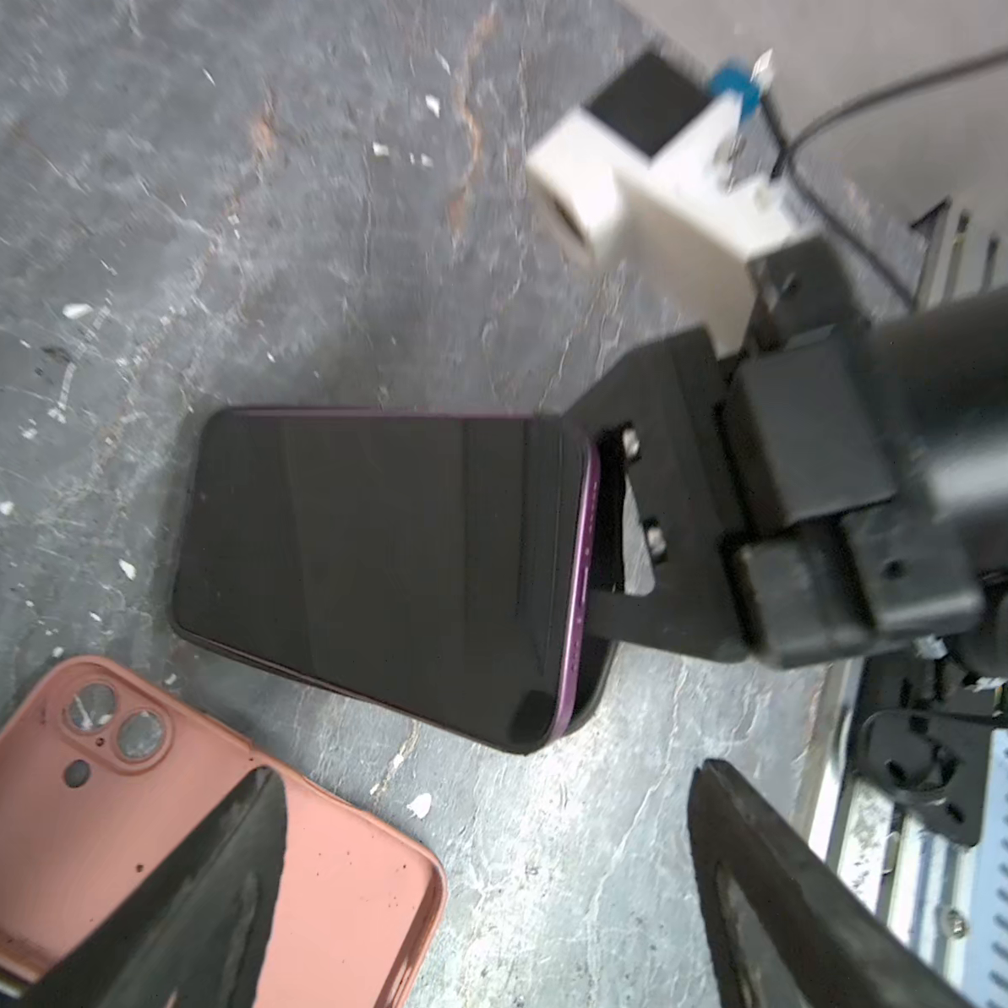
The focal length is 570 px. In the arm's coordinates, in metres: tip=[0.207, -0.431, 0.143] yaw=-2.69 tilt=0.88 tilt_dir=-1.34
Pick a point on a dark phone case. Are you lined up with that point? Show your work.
Dark phone case: pixel (585, 673)
Going straight down, the gripper lands at: (393, 763)
Error right in the picture: about 0.033 m
Error up in the picture: about 0.022 m
Picture right, in the arm's axes = (cos(yaw), sin(yaw)) = (cos(-2.69), sin(-2.69)) = (-0.900, -0.436)
Picture up, in the arm's axes = (-sin(yaw), cos(yaw)) = (0.436, -0.900)
Move = error right * picture right + error up * picture up = 0.033 * (-0.900, -0.436) + 0.022 * (0.436, -0.900) = (-0.020, -0.034) m
Goal = tip + move = (0.207, -0.431) + (-0.020, -0.034) = (0.187, -0.465) m
Length of the move = sqrt((-0.020)^2 + (-0.034)^2) = 0.039 m
Lined up (within 0.02 m)? 0.039 >= 0.02, so no
